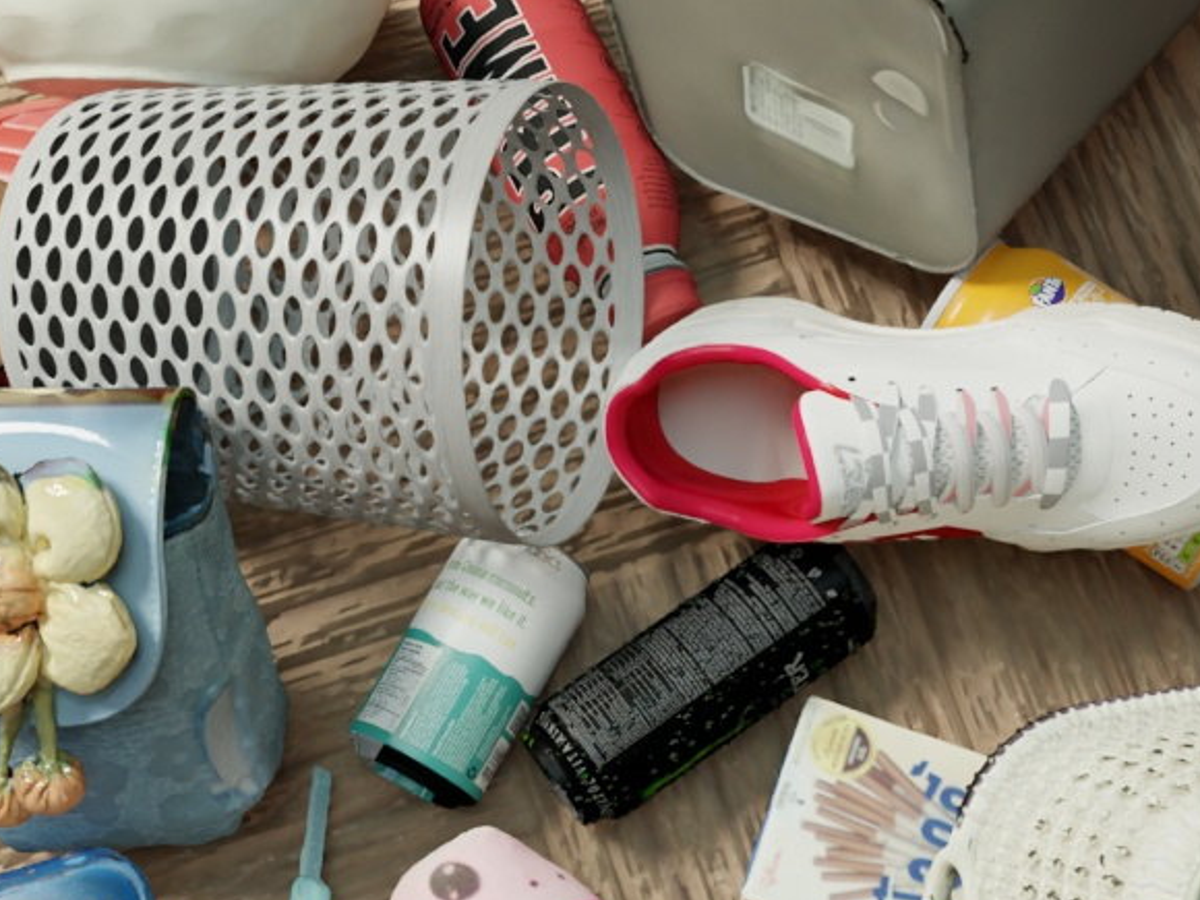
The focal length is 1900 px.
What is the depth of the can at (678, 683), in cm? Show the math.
Edges: (552, 780), (858, 564)
True size: about 13.9 cm
Size in pixels = sqrt((858 - 552)^2 + (780 - 564)^2) = 375 px
Depth = focal length * true size / size in pixels = 1900 * 13.9 / 375 = 70.4 cm
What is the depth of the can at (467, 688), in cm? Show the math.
Edges: (542, 548), (402, 788)
True size: about 10.4 cm
Size in pixels = sqrt((542 - 402)^2 + (788 - 548)^2) = 278 px
Depth = focal length * true size / size in pixels = 1900 * 10.4 / 278 = 71.1 cm
